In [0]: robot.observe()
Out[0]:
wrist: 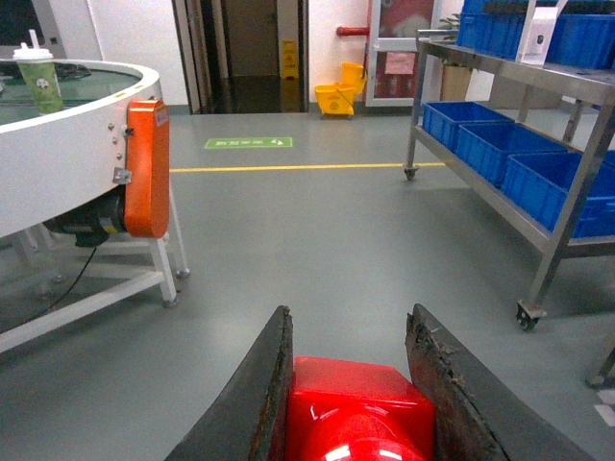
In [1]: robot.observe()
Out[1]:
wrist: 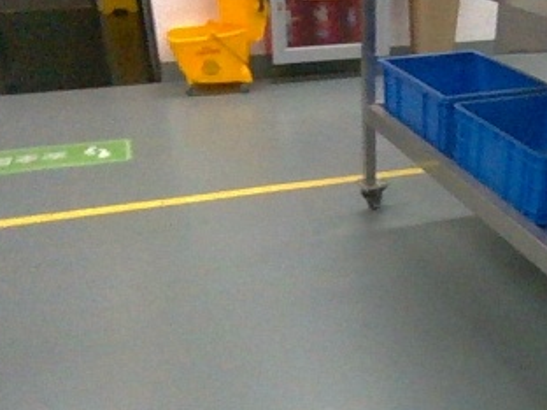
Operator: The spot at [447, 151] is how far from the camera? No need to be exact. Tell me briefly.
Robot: About 1.9 meters.
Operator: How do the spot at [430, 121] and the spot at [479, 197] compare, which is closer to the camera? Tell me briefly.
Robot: The spot at [479, 197].
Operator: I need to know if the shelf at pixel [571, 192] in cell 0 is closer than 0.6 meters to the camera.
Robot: nope
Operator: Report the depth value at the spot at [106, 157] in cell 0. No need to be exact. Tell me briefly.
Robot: Roughly 1.1 meters.
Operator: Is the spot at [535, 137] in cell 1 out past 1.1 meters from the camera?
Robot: yep
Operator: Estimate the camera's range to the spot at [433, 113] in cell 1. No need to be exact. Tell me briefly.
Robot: 1.9 meters or so.
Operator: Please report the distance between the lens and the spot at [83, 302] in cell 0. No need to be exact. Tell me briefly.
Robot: Roughly 1.4 meters.
